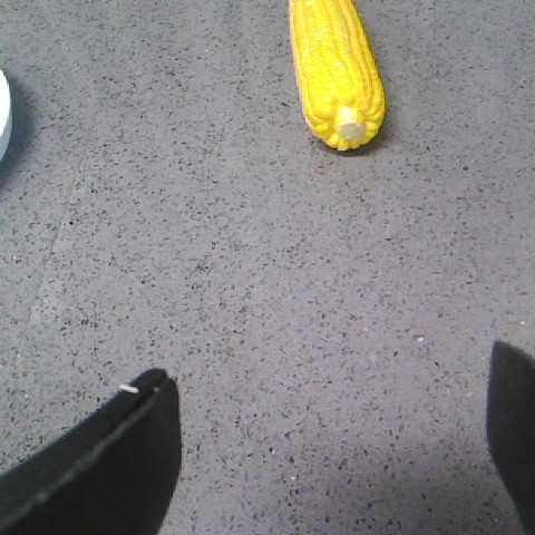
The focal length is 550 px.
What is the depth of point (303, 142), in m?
0.353
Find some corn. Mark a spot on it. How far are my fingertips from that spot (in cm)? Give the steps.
Where the fingertips would meet: at (340, 405), depth ≈ 11.7 cm
Corn: at (338, 80), depth ≈ 31.9 cm
Forward = object depth − fingertip depth = 31.9 − 11.7 = 20.2 cm
Right of the fingertips ≈ 0.4 cm
Down from the fingertips ≈ -13.3 cm
Total distance = √(forward² + right² + down²) = √(20.2² + 0.4² + (-13.3)²) = 24.2 cm
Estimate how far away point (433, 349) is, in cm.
27.5
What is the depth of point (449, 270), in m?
0.300
